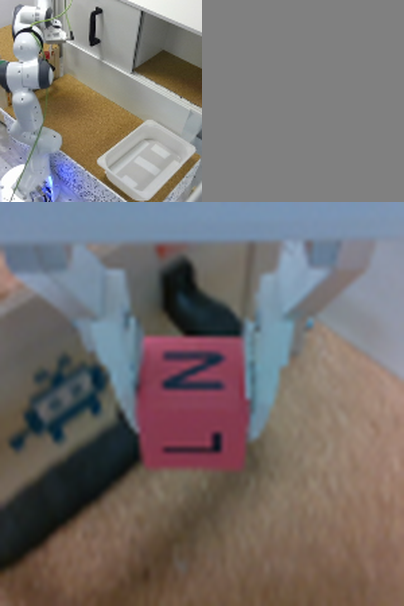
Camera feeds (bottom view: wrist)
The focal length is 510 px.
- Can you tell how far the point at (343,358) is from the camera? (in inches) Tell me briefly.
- The point at (343,358) sits about 19.0 inches away.
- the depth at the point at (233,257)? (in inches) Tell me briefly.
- It's about 14.8 inches away.
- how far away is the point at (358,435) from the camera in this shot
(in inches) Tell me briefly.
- I'd say 17.4 inches.
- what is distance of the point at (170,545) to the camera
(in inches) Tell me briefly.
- The depth is 15.5 inches.
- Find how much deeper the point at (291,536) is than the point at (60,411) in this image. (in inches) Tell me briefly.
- Looks like 3.0 inches.
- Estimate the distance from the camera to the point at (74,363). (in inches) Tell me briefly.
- Close to 11.9 inches.
